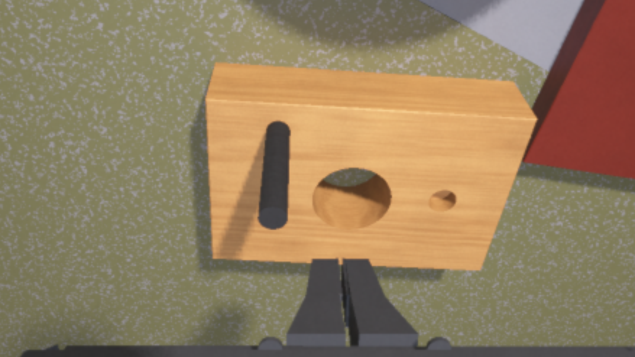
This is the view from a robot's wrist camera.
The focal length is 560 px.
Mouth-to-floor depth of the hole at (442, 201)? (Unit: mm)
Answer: About 9 millimeters
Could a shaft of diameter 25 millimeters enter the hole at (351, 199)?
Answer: Yep
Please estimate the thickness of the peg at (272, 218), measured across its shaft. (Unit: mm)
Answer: About 10 millimeters
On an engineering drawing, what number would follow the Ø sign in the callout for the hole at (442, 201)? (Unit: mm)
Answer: About 13 millimeters
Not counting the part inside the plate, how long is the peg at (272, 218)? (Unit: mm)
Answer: About 54 millimeters
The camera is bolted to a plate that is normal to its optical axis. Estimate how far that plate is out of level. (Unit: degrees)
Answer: About 37 degrees
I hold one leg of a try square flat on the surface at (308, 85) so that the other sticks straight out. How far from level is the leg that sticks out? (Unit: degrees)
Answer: About 0 degrees
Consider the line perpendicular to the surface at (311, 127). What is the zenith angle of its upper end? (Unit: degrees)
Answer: About 0 degrees
